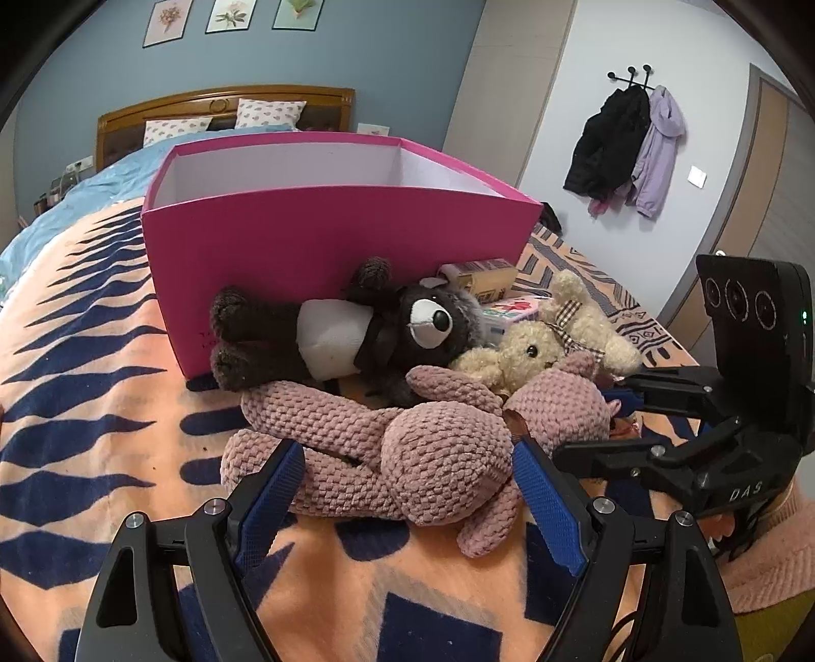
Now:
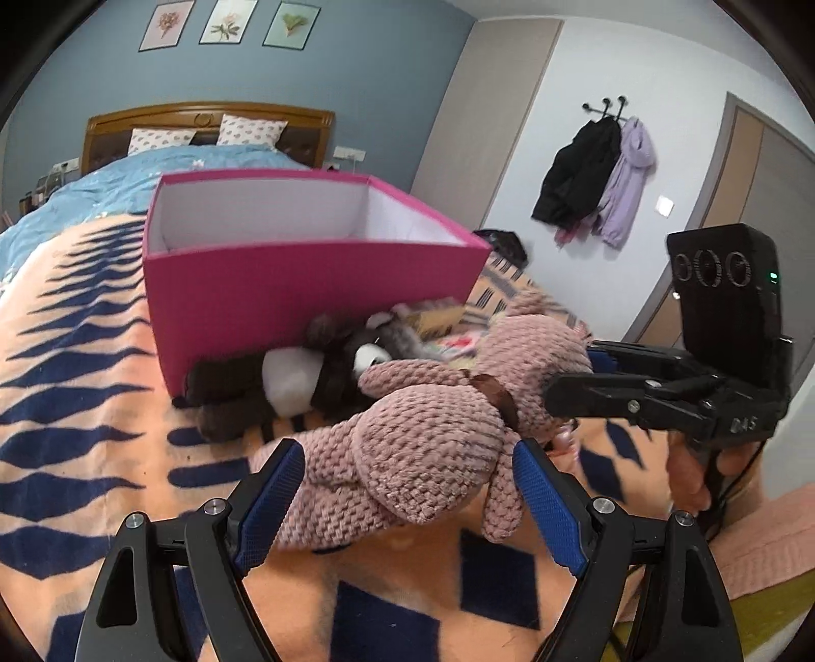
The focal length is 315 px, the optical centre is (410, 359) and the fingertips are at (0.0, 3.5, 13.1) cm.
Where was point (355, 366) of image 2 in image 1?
[411, 321]
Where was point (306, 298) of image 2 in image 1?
[345, 248]
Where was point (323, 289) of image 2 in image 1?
[363, 239]
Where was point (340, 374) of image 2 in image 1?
[393, 329]
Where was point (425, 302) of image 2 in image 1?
[476, 263]
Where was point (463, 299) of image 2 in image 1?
[514, 262]
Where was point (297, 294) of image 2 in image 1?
[333, 243]
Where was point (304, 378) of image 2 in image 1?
[347, 335]
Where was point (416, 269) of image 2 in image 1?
[466, 223]
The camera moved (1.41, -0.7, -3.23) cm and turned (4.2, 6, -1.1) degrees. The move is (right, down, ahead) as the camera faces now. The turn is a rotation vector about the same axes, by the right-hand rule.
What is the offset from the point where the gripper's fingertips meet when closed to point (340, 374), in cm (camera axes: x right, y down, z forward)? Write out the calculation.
Match in image 1: (393, 329)
Lens distortion: too large to triangulate
Depth by eye ~ 19.6 cm
Right of the camera = (x - centre x) * depth / focal length = (340 - 410) * 19.6 / 315 = -4.4 cm
Down from the camera = (y - centre y) * depth / focal length = (374 - 359) * 19.6 / 315 = 0.9 cm
From the fingertips = (right, down, depth) - fingertips = (-4.4, 0.9, 19.6) - (0.0, 3.5, 13.1) = (-4.4, -2.6, 6.5) cm
Is that point where the fingertips would close? no
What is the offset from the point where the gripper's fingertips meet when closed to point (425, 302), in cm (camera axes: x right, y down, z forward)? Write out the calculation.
Match in image 1: (476, 263)
Lens distortion: too large to triangulate
Depth by eye ~ 27.6 cm
Right of the camera = (x - centre x) * depth / focal length = (425 - 410) * 27.6 / 315 = 1.3 cm
Down from the camera = (y - centre y) * depth / focal length = (302 - 359) * 27.6 / 315 = -5.0 cm
From the fingertips = (right, down, depth) - fingertips = (1.3, -5.0, 27.6) - (0.0, 3.5, 13.1) = (1.3, -8.5, 14.5) cm
Is that point where the fingertips would close? no
